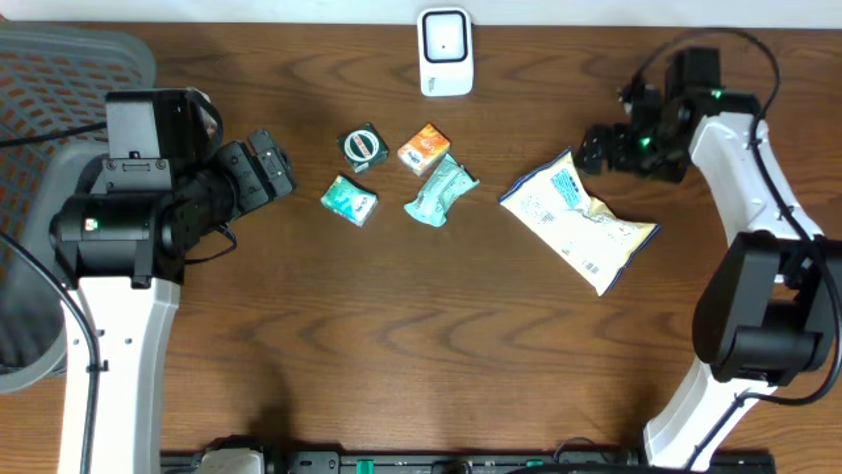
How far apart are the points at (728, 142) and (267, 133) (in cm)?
44.7
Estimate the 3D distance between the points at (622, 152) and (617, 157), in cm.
1.1
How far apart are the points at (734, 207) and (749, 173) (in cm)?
3.5
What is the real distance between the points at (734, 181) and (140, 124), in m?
0.508
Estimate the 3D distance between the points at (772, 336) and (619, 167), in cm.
34.4
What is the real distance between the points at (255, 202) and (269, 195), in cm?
1.4
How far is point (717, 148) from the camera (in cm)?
58.7
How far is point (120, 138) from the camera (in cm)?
44.8
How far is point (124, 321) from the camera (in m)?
0.397
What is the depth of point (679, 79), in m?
0.716
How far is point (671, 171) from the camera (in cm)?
81.4
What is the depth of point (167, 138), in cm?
46.9
